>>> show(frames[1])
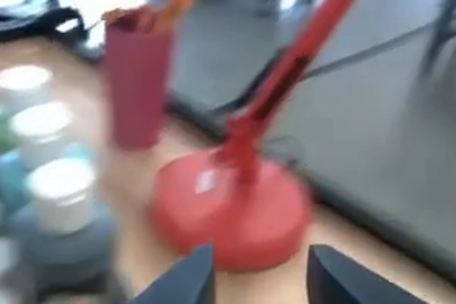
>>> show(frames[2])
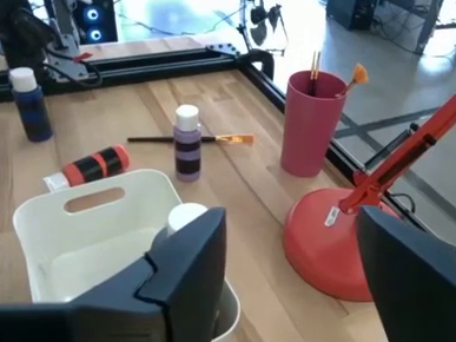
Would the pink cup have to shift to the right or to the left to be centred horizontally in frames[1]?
Right
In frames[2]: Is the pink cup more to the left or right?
Right
